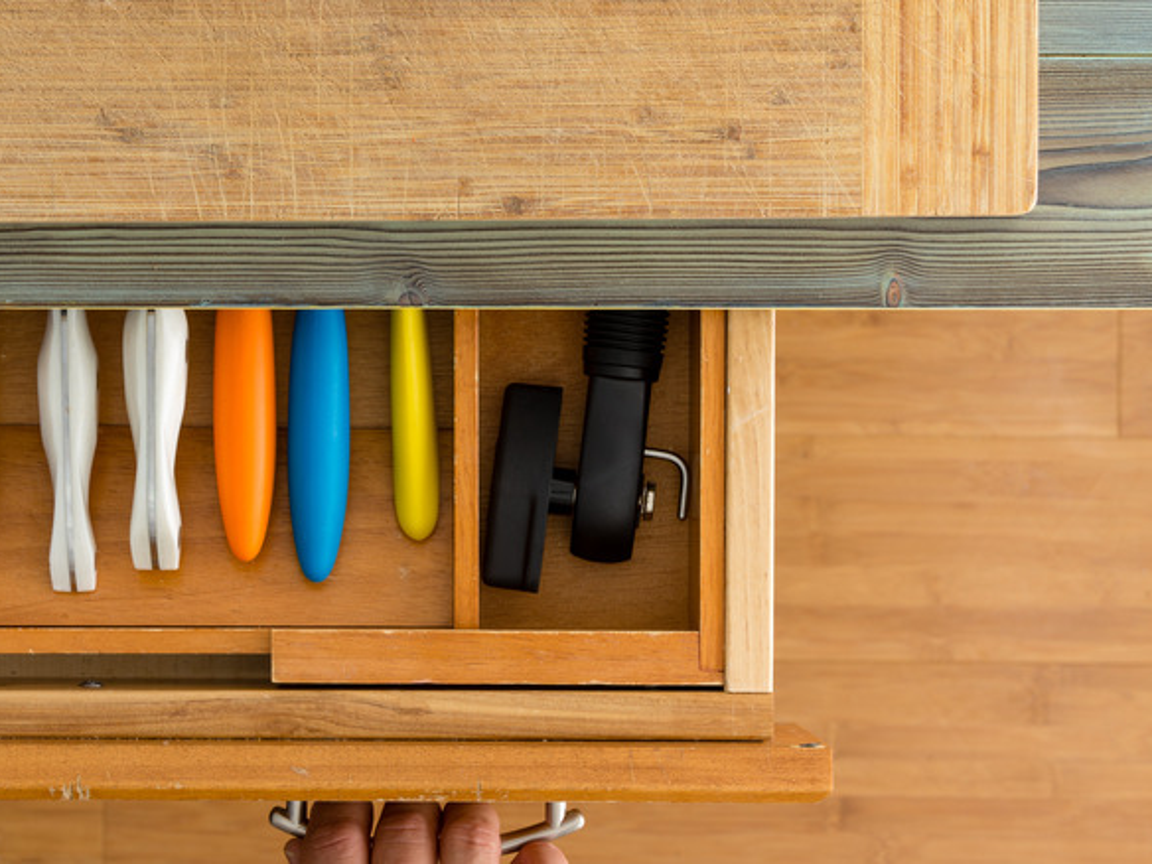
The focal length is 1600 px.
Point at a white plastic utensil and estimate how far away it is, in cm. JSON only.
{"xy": [70, 444], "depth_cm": 58.3}
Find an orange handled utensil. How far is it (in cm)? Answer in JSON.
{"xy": [245, 427], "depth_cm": 57.9}
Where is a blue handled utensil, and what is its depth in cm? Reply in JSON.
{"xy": [318, 438], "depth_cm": 58.0}
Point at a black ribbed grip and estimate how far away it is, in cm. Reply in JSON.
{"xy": [614, 429], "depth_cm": 58.9}
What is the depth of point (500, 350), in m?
0.61
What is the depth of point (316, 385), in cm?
57.7
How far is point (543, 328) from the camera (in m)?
0.62
